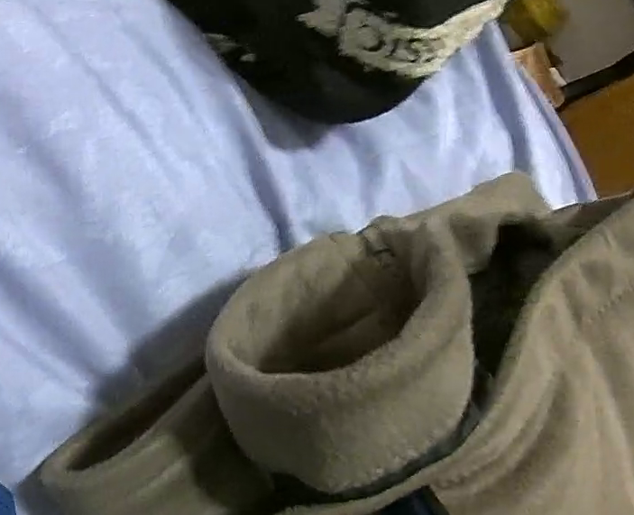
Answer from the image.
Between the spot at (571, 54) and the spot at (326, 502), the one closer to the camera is the spot at (326, 502).
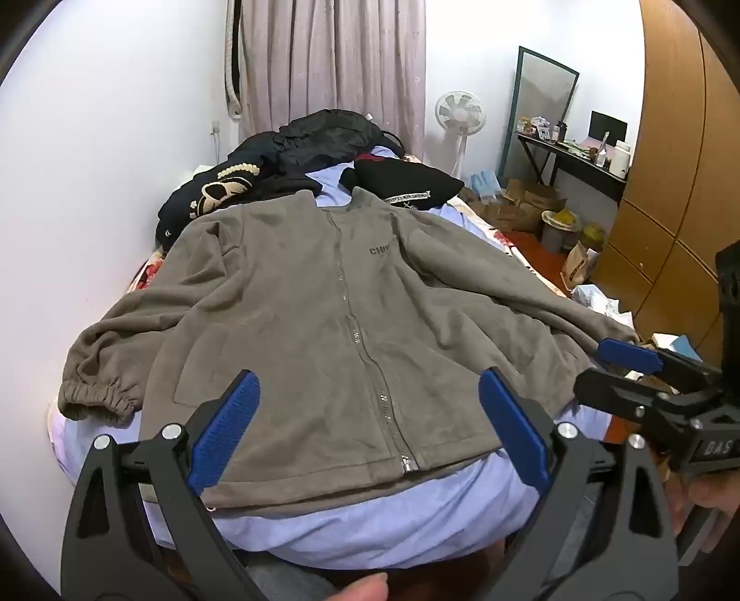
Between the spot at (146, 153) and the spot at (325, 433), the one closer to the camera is the spot at (325, 433).
